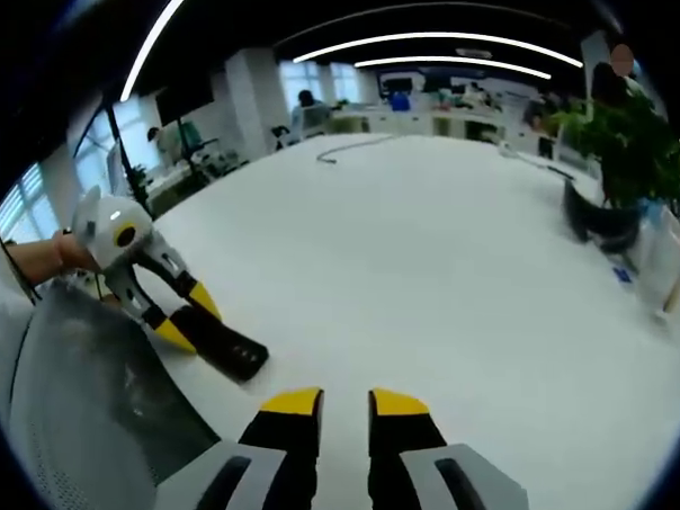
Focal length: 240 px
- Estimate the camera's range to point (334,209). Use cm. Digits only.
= 40.6
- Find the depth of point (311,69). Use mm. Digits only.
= 4073
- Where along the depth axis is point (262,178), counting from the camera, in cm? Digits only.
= 68.2
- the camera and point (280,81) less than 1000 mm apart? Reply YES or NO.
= NO
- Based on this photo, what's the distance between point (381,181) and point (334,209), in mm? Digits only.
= 149
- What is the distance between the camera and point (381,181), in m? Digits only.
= 0.488
